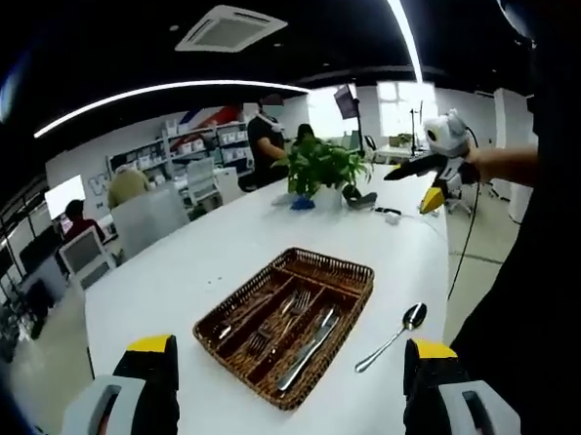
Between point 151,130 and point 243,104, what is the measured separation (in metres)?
2.742

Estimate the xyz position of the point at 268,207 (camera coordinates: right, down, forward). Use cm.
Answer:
(-11.6, -5.3, 106.4)

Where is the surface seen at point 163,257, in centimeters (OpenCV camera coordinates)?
(-53.8, 15.6, 74.1)

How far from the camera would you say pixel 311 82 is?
495.8cm

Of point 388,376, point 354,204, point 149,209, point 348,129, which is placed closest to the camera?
point 388,376

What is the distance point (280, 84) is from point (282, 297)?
17.210 ft

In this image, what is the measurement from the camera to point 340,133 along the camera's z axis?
17.248 ft

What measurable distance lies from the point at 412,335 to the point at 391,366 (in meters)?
0.084

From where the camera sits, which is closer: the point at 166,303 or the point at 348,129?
the point at 166,303

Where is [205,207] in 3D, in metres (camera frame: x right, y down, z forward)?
(-1.421, -0.196, 3.262)

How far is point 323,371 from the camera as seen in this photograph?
0.878 ft

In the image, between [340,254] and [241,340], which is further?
[340,254]

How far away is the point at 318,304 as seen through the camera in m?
0.401

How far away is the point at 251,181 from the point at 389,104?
440.4 centimetres

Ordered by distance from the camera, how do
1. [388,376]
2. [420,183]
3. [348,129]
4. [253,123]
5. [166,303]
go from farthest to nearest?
[348,129] → [253,123] → [420,183] → [166,303] → [388,376]

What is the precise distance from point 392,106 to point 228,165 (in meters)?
4.541

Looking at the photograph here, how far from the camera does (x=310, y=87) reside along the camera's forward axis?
512.9 centimetres

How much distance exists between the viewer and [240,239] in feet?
2.552

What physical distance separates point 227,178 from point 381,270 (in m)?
2.867

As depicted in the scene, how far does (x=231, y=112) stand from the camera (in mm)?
5265

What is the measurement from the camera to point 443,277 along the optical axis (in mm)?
416

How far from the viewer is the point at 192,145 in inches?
177.46

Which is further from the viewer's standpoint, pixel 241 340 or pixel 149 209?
pixel 149 209
